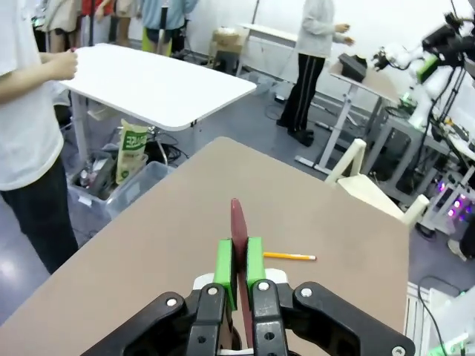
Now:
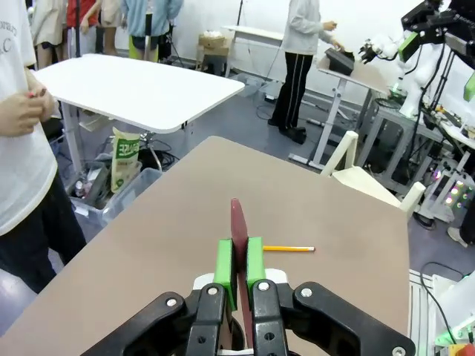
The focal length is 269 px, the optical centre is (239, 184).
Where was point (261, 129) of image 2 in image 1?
[269, 129]
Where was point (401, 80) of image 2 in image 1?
[412, 90]
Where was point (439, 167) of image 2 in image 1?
[444, 179]
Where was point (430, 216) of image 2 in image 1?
[431, 228]
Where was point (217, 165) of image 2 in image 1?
[224, 166]
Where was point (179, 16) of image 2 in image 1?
[195, 11]
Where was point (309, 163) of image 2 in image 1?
[314, 166]
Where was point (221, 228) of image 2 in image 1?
[224, 231]
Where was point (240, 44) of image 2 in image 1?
[253, 42]
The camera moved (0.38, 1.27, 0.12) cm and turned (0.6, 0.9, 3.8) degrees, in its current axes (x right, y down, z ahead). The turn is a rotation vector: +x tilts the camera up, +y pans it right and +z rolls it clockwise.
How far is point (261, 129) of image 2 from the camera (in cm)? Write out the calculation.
Match in image 1: (269, 129)
Lens distortion: small
Corrected for the turn = (269, 129) rotated by (-0.6, -0.9, -3.8) degrees = (261, 130)
Disparity in y = 130 - 129 = 1 px, too small to triangulate
Depth ~ 277.0 cm
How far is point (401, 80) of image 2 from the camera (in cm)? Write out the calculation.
Match in image 1: (412, 90)
Lens distortion: too large to triangulate
Depth ~ 223.7 cm
